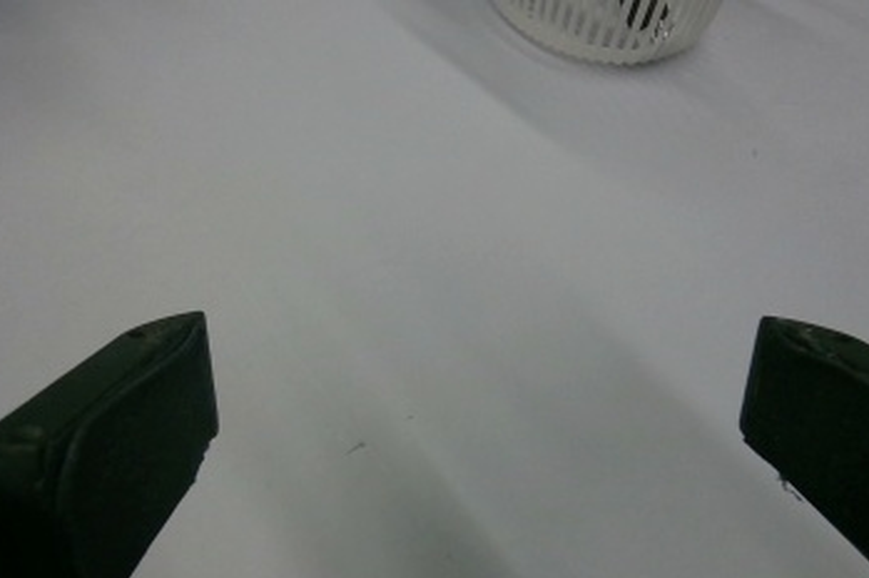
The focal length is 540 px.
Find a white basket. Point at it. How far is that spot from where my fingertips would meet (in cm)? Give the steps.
Where the fingertips would meet: at (472, 329), depth: about 11.2 cm
White basket: at (616, 31), depth: about 25.0 cm
Ahead = object depth - fingertip depth = 25.0 - 11.2 = 13.8 cm
Right of the fingertips: about 7.8 cm
Down from the fingertips: about -13.0 cm
Straight-line distance = sqrt(ahead^2 + right^2 + down^2) = sqrt(13.8^2 + 7.8^2 + (-13.0)^2) = 20.5 cm
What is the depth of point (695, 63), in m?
0.273
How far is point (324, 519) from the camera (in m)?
0.158
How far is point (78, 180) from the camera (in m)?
0.229
